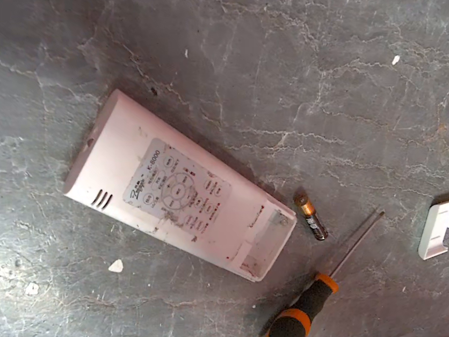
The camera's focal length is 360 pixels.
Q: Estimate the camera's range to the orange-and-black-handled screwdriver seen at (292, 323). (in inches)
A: Roughly 11.3 in
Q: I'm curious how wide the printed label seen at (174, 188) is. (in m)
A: Roughly 0.034 m
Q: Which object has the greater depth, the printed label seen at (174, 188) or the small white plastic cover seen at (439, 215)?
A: The small white plastic cover
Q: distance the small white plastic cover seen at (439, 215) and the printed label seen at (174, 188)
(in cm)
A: Roughly 30.2 cm
